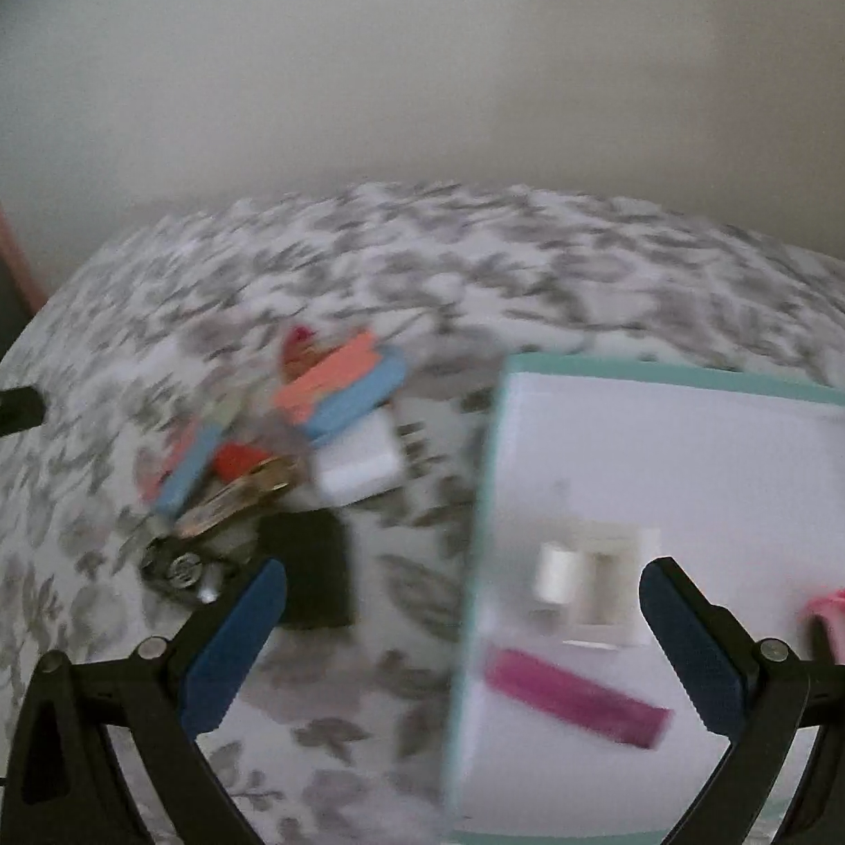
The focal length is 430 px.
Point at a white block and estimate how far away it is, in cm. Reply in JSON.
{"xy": [358, 465], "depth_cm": 20.1}
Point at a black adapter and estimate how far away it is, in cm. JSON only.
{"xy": [313, 576], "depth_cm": 17.0}
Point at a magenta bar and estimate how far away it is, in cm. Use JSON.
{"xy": [576, 697], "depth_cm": 14.5}
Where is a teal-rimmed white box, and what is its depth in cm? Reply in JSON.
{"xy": [694, 375], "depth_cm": 21.4}
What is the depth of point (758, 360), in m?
0.251
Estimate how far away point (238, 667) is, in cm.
7.1
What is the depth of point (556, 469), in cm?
21.6
